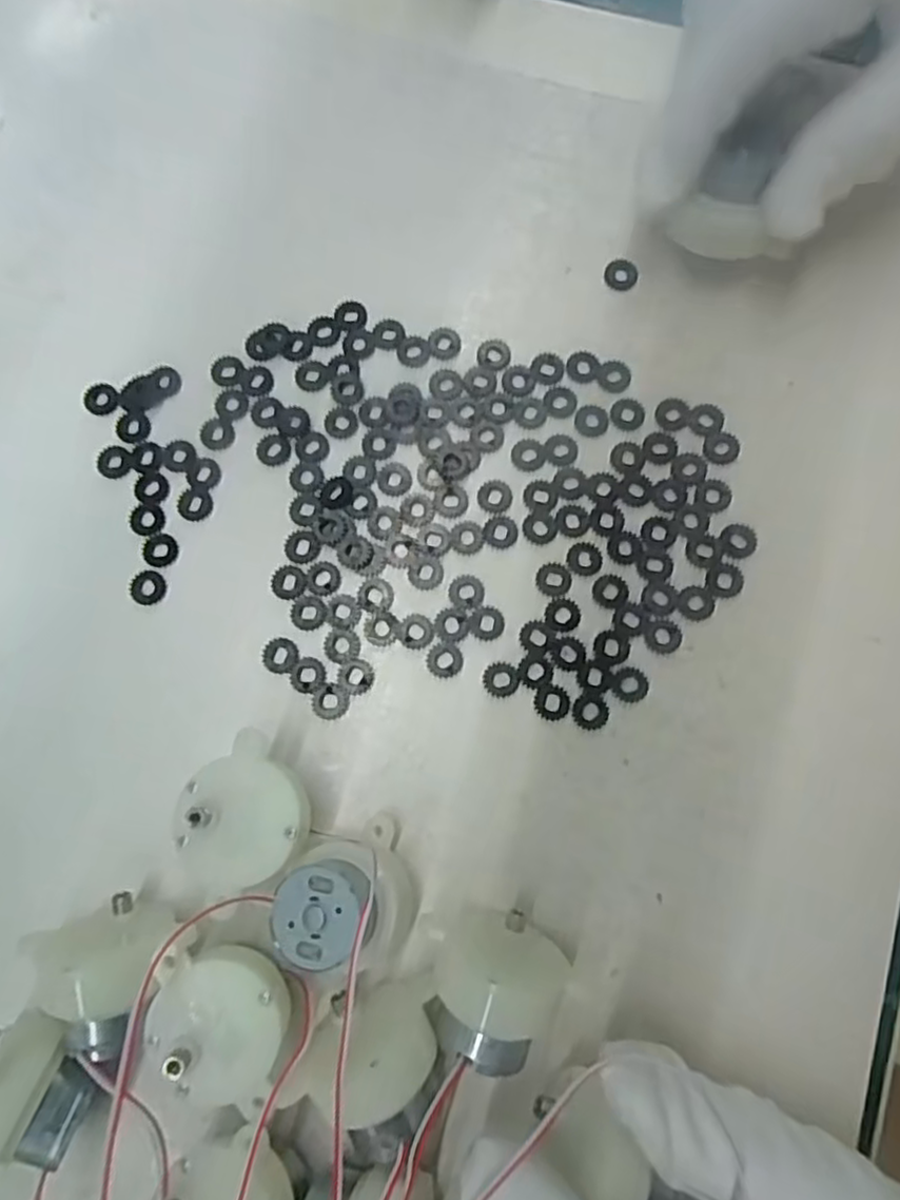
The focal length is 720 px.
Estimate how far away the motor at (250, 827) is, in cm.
19.2
